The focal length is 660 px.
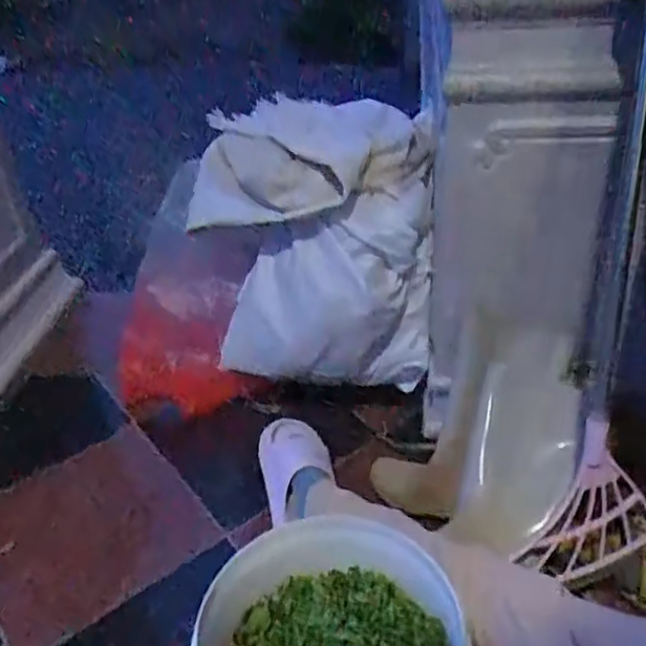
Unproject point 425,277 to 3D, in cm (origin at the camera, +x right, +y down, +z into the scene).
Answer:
(14.9, -6.6, 95.8)

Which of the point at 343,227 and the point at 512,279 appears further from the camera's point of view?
the point at 512,279

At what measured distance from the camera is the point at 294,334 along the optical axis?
1.002 meters

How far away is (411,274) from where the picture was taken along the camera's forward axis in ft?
3.041

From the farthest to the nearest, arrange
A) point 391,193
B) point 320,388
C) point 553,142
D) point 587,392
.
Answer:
point 320,388 → point 391,193 → point 587,392 → point 553,142

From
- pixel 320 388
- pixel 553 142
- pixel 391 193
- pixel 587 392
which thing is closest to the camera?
pixel 553 142

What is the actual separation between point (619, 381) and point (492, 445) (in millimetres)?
215

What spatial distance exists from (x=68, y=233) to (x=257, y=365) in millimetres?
365

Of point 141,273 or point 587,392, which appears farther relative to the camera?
point 141,273

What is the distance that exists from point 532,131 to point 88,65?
60.3 cm

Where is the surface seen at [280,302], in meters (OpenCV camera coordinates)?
(-0.063, -0.030, 0.974)

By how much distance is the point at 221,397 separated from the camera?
43.35 inches

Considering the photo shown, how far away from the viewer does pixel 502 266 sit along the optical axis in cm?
96.3

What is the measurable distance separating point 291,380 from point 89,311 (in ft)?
1.140

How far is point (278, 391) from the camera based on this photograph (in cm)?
108.0

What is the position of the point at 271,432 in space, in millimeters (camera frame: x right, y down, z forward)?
(-78, 164, 983)

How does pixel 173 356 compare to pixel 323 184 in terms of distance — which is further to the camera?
pixel 173 356

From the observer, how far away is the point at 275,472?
94.0 cm

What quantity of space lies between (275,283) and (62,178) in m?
0.363

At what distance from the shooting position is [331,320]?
97.3 cm

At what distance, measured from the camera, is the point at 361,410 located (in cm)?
106.9

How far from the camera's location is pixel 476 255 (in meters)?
0.947

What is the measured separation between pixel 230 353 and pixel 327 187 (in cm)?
32.0
